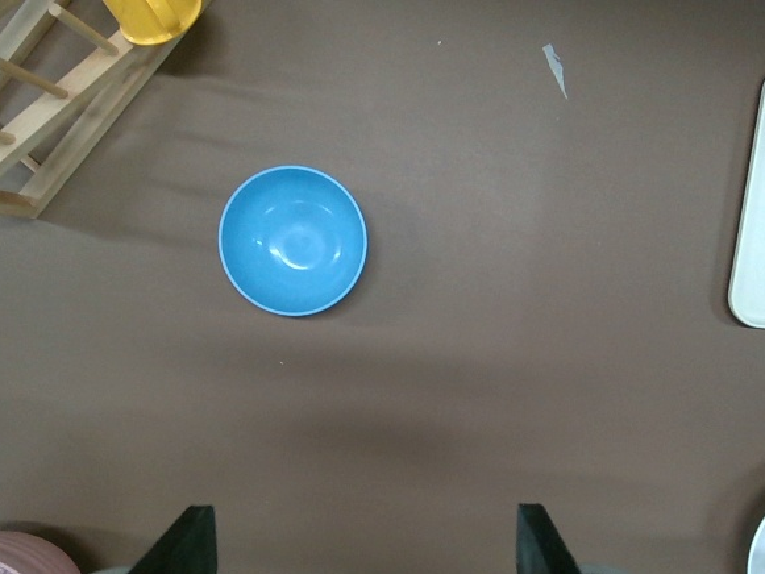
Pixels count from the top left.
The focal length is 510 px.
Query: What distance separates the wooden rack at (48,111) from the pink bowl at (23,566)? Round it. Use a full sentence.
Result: Between the wooden rack and the pink bowl at (23,566), the distance is 0.41 m.
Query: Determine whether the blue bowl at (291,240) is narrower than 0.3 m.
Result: yes
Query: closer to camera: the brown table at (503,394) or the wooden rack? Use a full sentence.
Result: Weighing the brown table against the wooden rack for camera distance, the nearer is the wooden rack.
